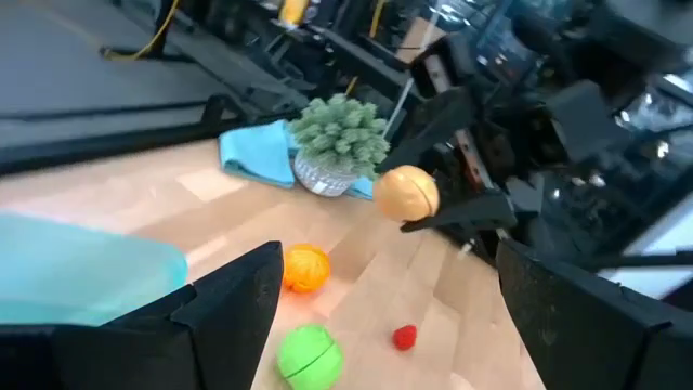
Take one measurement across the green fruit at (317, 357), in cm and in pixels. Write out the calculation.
Actual size ≈ 5.0 cm
Endpoints: (277, 357), (342, 357)
Size in pixels = 342 − 277 = 65 px
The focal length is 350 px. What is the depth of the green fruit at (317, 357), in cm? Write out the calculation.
Distance from the camera = focal length × actual size ÷ size in pixels = 350 × 5.0 ÷ 65 = 26.9 cm
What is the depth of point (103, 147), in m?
0.358
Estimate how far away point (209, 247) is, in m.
0.345
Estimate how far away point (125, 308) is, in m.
0.255
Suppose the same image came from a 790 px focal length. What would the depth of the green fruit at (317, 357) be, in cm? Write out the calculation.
Distance from the camera = focal length × actual size ÷ size in pixels = 790 × 5.0 ÷ 65 = 60.8 cm
